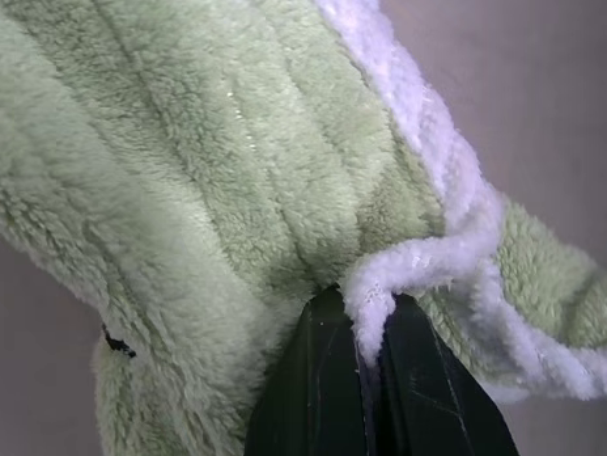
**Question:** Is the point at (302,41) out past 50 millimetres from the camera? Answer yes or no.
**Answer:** Yes

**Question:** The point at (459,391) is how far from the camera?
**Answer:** Around 65 millimetres

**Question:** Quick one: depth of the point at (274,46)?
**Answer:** Around 94 millimetres

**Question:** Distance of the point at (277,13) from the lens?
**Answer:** Around 94 millimetres

